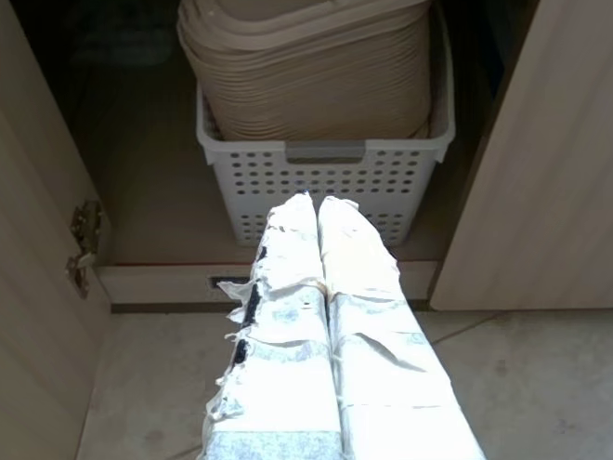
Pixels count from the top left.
Looking at this photo, what's the depth of the white perforated basket located at <320, 178> in centimeters? Digits only. Answer: 64.3
From the camera, how far is the beige lidded container located at <311, 25> in centimeters? Digits only. Answer: 52.3
How far off is the surface at <157, 255> from whoever took this picture in centimeters? Digits only. Answer: 74.1
